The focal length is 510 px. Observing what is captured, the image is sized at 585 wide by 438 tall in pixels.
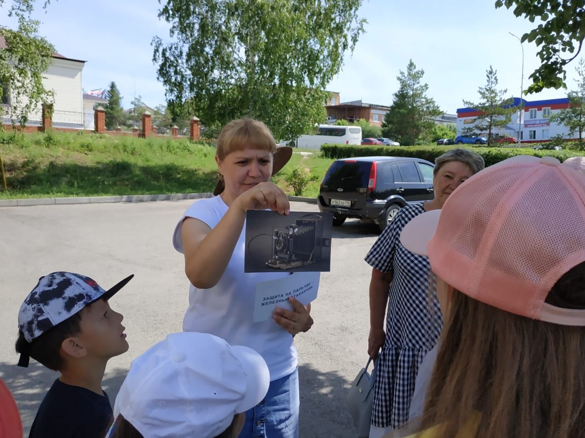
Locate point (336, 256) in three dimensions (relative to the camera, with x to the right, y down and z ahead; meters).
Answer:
(0.78, 0.65, 9.09)

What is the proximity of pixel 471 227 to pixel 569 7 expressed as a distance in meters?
4.54

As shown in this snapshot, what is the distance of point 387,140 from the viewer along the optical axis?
199 feet

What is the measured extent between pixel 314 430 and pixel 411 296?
68.2 inches

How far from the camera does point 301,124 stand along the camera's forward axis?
20.5 m

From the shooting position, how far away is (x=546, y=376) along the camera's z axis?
0.88 m

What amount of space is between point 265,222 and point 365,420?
1344mm

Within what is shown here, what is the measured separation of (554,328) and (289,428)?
4.57 ft

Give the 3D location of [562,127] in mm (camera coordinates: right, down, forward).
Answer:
(27780, -9502, 52668)

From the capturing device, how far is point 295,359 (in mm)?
2150

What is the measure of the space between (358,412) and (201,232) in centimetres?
136

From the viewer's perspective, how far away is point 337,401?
160 inches

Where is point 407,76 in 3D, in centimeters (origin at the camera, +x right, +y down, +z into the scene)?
(1321, -1641, 5802)

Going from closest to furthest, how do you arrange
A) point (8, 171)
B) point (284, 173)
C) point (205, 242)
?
point (205, 242), point (8, 171), point (284, 173)

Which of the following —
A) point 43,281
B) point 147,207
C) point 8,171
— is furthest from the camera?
point 8,171

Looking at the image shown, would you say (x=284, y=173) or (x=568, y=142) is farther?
(x=568, y=142)

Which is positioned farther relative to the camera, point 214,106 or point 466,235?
point 214,106

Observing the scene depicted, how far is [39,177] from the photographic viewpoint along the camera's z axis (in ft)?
58.9

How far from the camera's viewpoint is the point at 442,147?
98.7 feet

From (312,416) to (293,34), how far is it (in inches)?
697

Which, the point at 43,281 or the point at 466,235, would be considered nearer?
the point at 466,235

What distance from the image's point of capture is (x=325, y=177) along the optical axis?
12209mm

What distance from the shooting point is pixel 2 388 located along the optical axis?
1.18m
